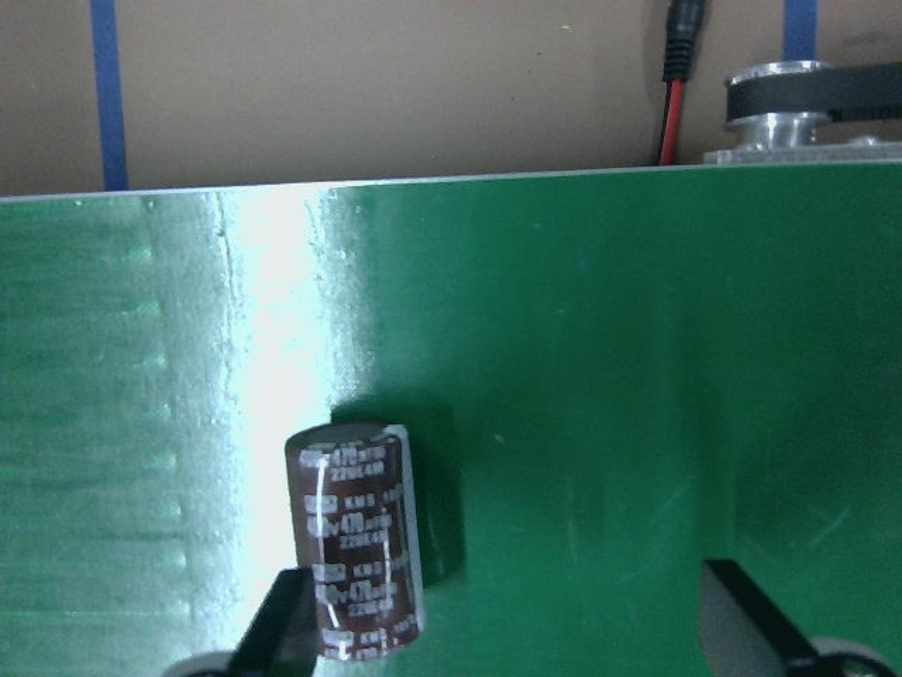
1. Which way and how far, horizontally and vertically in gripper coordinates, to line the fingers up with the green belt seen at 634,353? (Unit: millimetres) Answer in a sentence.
The sideways and vertical offset from the gripper's axis to the green belt seen at 634,353 is 32 millimetres right and 55 millimetres up.
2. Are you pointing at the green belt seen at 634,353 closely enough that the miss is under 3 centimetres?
no
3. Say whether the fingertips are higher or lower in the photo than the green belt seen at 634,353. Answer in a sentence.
In the photo, the fingertips appear lower than the green belt seen at 634,353.
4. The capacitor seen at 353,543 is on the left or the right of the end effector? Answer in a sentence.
Compared with the jaws, the capacitor seen at 353,543 is off to the left.
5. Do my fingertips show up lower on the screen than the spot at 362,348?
Yes.
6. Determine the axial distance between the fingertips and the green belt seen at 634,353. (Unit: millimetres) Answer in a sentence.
The axial distance from the jaws to the green belt seen at 634,353 is 5 millimetres.
